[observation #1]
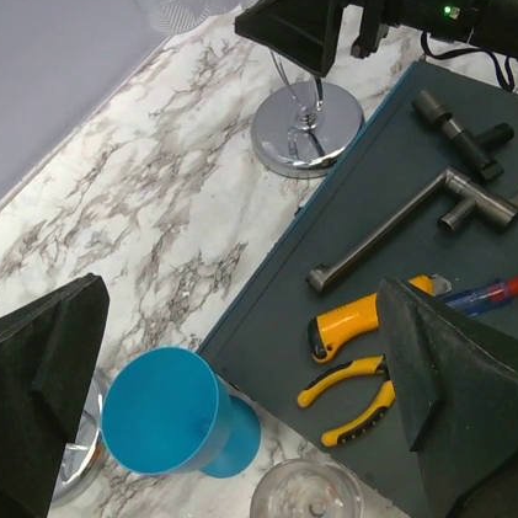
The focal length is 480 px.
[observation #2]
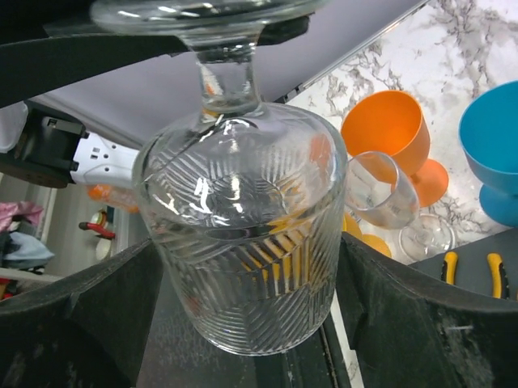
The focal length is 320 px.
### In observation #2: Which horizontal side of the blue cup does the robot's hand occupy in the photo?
Left.

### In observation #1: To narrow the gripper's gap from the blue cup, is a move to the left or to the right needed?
Left.

